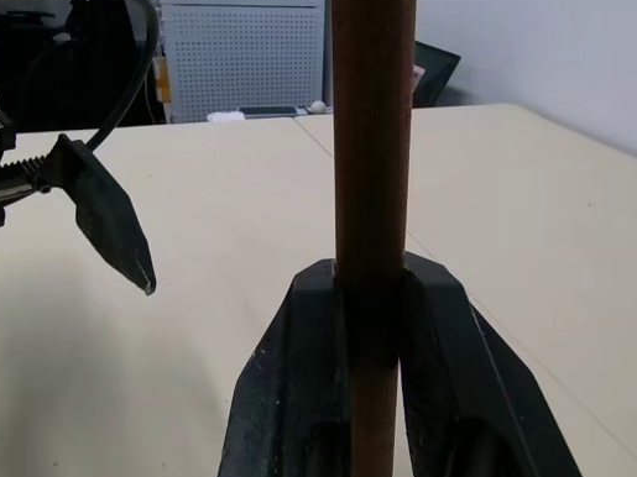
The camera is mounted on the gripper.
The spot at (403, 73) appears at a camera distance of 7.0 cm.
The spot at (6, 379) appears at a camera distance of 24.7 cm.
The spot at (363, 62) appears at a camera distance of 6.8 cm.
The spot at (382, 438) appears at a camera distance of 9.7 cm.
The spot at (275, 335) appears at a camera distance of 7.2 cm.
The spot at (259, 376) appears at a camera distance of 6.6 cm.
